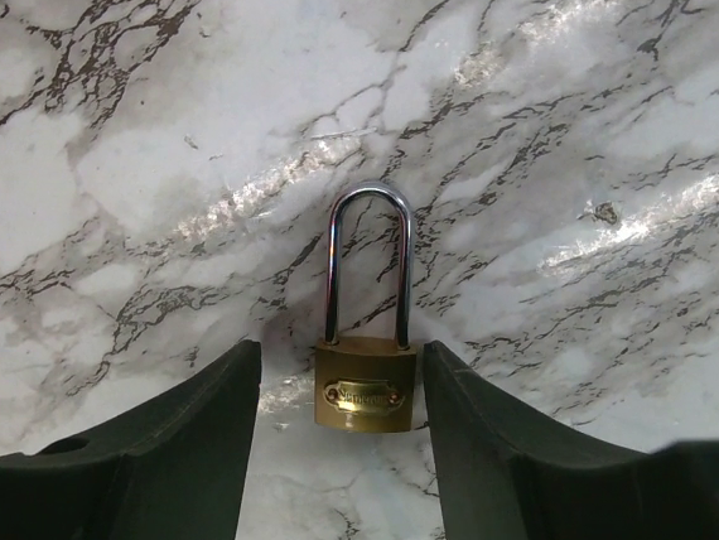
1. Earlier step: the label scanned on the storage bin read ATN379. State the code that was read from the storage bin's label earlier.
The code was ATN379.
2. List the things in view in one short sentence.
A padlock, two black gripper fingers and a marbled surface are in view.
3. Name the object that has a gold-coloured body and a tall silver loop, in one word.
Padlock
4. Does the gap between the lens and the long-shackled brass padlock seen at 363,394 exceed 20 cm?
No
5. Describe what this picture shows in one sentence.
A brass padlock with a long silver shackle lies on a marble-patterned surface between two black gripper fingers.
